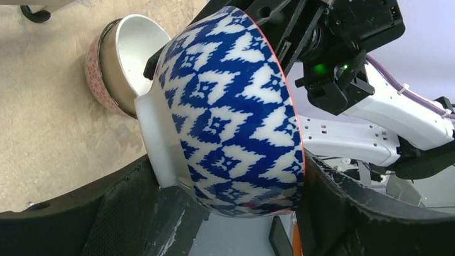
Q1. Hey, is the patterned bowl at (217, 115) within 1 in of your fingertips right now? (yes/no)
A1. No

